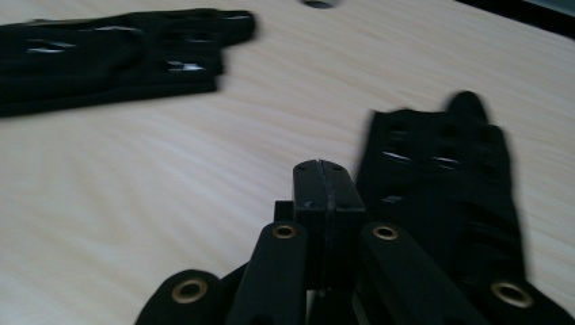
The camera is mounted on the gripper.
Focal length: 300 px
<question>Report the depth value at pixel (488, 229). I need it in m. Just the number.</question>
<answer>0.153</answer>
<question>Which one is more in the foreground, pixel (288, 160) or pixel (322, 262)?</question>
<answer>pixel (322, 262)</answer>
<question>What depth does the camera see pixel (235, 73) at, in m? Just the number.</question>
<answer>0.225</answer>
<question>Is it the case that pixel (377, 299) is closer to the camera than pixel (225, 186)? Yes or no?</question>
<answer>yes</answer>
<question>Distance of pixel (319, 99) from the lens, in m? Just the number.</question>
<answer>0.215</answer>
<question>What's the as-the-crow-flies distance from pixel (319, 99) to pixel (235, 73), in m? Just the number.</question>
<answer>0.067</answer>
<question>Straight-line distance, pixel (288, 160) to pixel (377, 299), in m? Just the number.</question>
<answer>0.126</answer>
